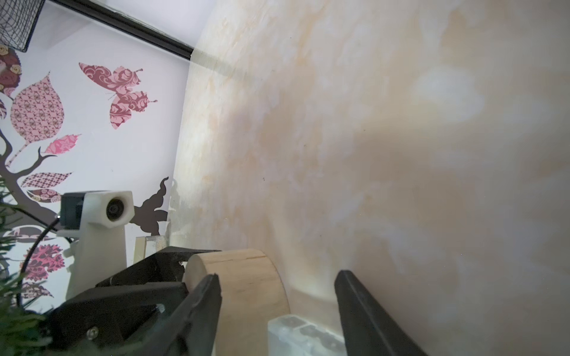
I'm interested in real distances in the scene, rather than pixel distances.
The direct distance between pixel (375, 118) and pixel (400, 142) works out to 18 mm.
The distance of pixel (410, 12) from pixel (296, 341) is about 164 mm.
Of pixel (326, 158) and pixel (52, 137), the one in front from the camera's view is pixel (326, 158).
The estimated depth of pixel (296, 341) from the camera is 108 mm.
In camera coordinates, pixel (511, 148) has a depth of 62 mm.
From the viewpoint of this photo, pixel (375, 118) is 100 mm away.
